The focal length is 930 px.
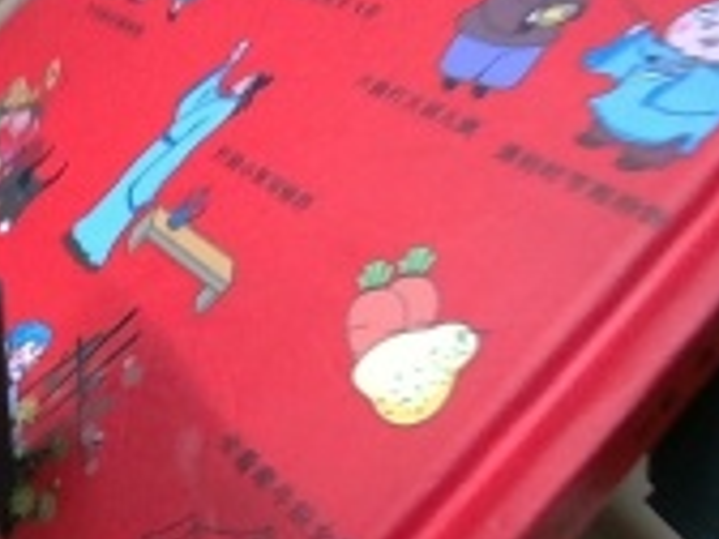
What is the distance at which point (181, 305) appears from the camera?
9.2cm

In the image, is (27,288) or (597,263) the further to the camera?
(27,288)

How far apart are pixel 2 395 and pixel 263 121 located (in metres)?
0.041

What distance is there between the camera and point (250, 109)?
10.7cm

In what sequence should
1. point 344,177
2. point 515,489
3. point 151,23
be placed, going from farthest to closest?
1. point 151,23
2. point 344,177
3. point 515,489

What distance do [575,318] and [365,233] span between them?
23mm

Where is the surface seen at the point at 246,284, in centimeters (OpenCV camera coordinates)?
(-1.1, 0.1, 9.1)

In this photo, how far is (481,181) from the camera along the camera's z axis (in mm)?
86

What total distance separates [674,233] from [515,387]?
1.7cm

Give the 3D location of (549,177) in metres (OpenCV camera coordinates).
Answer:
(0.016, -0.008, 0.083)

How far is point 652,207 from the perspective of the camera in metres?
0.077

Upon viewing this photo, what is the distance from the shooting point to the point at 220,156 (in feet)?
0.340

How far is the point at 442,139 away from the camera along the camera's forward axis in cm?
9.1

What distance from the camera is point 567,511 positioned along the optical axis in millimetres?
72

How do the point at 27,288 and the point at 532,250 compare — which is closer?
the point at 532,250

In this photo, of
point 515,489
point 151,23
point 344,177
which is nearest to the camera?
point 515,489

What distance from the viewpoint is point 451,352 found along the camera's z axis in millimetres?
77

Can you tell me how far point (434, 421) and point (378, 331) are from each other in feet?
0.034

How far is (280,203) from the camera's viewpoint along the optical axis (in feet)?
0.312

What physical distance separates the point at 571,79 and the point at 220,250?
0.038 meters

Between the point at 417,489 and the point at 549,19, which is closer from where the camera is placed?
the point at 417,489

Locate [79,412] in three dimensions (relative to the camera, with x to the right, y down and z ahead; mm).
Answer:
(-28, 14, 91)
